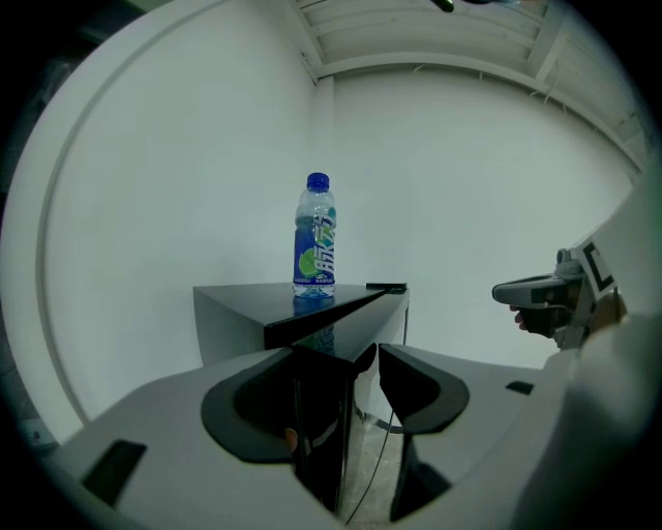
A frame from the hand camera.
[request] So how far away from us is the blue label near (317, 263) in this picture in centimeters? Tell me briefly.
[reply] Approximately 22.8 cm.
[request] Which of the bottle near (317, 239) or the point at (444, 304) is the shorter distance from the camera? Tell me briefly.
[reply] The closer one is the bottle near (317, 239).
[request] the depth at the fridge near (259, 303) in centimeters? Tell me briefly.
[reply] 16.0 cm.
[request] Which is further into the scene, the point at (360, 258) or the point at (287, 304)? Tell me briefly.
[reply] The point at (360, 258) lies farther out.
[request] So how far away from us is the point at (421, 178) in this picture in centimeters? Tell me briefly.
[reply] The point at (421, 178) sits about 69.3 cm away.
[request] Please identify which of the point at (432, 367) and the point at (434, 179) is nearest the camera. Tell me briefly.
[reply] The point at (432, 367), it seems.
